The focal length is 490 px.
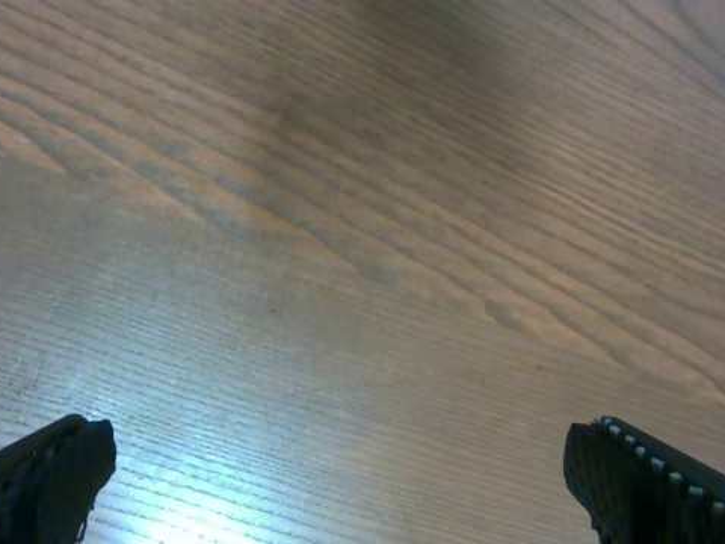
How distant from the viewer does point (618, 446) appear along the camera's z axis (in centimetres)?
8.5

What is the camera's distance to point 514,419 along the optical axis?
304mm

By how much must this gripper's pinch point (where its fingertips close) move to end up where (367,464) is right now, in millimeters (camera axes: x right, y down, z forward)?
(7, 77, 188)

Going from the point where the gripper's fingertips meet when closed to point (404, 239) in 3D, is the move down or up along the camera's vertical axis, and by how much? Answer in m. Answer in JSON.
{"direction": "up", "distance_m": 0.052}

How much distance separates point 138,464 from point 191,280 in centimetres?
10.1

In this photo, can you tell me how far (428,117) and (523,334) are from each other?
142mm

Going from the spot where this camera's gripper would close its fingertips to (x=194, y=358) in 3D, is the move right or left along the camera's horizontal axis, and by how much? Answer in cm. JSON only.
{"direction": "left", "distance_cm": 8.5}

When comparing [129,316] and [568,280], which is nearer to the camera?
[129,316]

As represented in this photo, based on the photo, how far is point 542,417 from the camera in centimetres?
30.8

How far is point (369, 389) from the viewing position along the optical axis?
0.923 ft

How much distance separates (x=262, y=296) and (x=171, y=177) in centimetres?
7.9

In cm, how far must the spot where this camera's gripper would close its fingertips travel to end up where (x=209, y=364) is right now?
18.3

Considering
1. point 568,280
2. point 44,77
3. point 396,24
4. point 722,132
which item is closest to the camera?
point 44,77

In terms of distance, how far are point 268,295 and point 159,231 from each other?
66mm

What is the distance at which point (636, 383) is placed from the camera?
1.060 ft

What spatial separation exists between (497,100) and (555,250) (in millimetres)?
97

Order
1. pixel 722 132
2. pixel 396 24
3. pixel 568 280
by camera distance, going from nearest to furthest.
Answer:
pixel 396 24
pixel 568 280
pixel 722 132

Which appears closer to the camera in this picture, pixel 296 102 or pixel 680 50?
pixel 296 102

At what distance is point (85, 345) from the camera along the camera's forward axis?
245 mm

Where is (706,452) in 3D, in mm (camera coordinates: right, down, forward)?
(233, 122, 338)

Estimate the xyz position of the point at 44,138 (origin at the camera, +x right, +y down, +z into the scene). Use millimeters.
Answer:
(-159, -67, 238)

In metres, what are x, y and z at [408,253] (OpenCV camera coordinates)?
(0.026, -0.011, 0.284)

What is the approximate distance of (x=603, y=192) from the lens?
1.026 feet

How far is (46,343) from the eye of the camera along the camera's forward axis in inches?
9.49

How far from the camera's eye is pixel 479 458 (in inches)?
11.78

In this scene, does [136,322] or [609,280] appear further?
[609,280]
